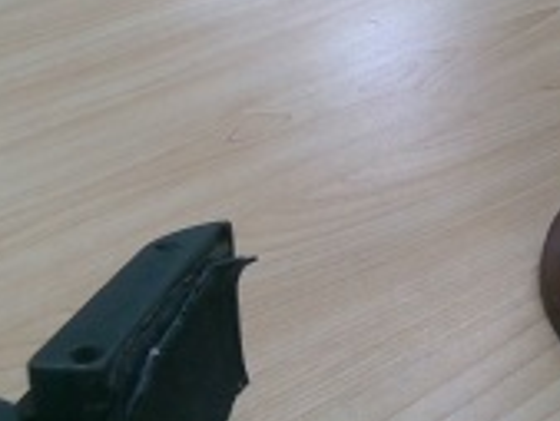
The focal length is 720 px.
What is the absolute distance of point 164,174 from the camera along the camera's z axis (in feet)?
1.07

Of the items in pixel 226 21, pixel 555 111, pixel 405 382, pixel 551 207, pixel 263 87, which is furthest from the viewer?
pixel 226 21

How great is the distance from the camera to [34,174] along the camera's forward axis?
33.4cm

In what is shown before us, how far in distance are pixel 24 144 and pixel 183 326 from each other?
287 millimetres

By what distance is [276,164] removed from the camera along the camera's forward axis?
0.32 m

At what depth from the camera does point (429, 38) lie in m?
0.38

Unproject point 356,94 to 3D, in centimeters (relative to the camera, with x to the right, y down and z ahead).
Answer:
(3.8, -5.7, 35.3)

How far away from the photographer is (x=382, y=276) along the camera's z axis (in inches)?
10.88

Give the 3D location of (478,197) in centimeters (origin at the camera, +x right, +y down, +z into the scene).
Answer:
(8.5, -0.6, 30.0)

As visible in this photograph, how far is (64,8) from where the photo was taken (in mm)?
420

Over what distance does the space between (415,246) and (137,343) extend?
22.1 centimetres

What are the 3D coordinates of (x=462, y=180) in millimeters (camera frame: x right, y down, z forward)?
(80, -13, 307)

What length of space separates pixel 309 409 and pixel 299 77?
0.18 m

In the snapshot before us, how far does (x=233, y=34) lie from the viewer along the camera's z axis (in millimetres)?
393

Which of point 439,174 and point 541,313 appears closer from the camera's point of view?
point 541,313

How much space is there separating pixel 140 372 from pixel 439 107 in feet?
0.95

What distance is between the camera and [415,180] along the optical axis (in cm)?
30.9

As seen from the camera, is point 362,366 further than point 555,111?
No

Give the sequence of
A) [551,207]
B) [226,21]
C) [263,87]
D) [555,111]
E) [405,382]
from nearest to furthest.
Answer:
[405,382] → [551,207] → [555,111] → [263,87] → [226,21]

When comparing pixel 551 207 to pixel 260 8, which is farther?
pixel 260 8

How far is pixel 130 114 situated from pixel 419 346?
182 mm

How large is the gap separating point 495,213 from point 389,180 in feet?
0.16

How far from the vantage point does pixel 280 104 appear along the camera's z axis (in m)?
0.35
